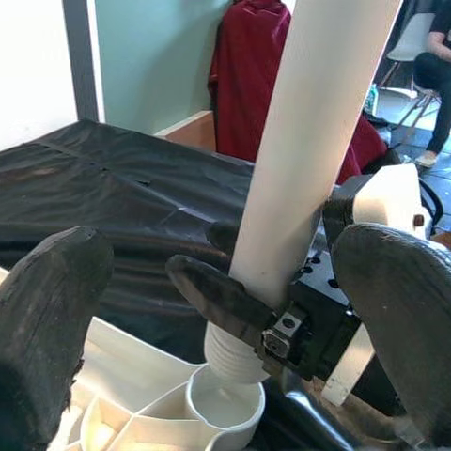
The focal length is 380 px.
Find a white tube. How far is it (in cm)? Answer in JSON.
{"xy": [336, 38], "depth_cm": 13.4}
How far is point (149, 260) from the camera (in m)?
0.46
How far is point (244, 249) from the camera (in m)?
0.20
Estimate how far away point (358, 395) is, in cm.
17.7
